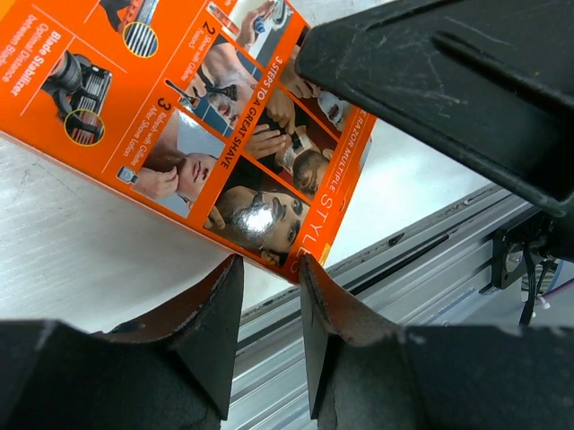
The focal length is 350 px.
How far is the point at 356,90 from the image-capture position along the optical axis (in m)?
0.094

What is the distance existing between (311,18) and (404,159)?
0.113 meters

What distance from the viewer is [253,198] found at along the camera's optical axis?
0.134 metres

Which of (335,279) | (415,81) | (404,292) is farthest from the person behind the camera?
(404,292)

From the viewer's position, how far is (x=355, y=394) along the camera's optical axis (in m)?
0.048

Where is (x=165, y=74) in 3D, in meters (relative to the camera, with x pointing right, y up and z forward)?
(-0.038, 0.046, 0.111)

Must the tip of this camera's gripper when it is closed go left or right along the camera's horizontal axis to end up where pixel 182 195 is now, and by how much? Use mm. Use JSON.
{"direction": "left", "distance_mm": 29}

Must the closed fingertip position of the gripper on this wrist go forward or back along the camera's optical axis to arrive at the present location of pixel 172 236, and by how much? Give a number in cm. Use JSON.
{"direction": "forward", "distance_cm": 2.5}

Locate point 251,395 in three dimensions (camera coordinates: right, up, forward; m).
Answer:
(-0.022, -0.115, 0.229)

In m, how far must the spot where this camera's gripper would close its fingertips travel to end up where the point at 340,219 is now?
0.037

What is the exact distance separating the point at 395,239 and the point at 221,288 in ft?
0.627

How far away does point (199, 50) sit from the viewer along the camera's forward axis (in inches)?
4.59

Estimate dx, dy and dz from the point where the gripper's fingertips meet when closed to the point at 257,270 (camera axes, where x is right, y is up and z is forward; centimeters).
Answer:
(-1.1, -1.3, 5.6)

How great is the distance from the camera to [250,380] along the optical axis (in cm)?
22.6

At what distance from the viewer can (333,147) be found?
0.509 feet

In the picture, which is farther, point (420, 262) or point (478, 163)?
point (420, 262)

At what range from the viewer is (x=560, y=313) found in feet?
1.439

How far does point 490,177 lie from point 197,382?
0.292ft

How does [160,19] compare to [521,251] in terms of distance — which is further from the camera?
[521,251]

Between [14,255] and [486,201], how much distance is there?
33.8cm

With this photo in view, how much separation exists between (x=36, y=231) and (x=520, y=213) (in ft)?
1.294

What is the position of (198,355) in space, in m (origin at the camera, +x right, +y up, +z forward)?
(-0.017, -0.027, 0.069)

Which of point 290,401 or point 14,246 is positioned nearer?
point 14,246

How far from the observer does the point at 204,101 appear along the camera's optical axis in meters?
0.119

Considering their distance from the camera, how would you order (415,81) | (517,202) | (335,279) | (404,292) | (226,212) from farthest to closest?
(517,202) > (404,292) > (335,279) > (226,212) > (415,81)

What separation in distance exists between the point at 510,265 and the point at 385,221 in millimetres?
186

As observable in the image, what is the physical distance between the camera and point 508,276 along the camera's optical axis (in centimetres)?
35.2
